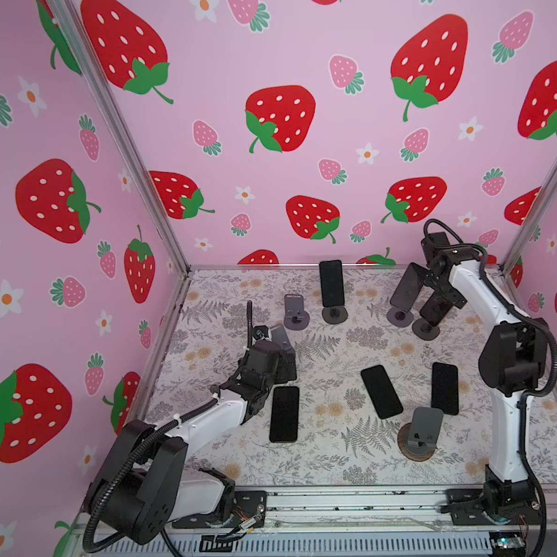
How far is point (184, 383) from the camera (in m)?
0.952
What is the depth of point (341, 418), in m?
0.887
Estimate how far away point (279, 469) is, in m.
0.811
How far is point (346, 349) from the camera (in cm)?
102.1
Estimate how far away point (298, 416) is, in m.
0.887
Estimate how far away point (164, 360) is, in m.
1.009
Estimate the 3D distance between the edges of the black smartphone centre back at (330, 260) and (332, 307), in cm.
14.5
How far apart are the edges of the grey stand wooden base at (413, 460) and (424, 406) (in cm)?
15.6
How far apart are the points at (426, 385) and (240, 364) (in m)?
0.511
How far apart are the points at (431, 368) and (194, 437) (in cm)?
69.2
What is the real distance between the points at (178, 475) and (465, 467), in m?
0.669
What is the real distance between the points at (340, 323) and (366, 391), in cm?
24.2
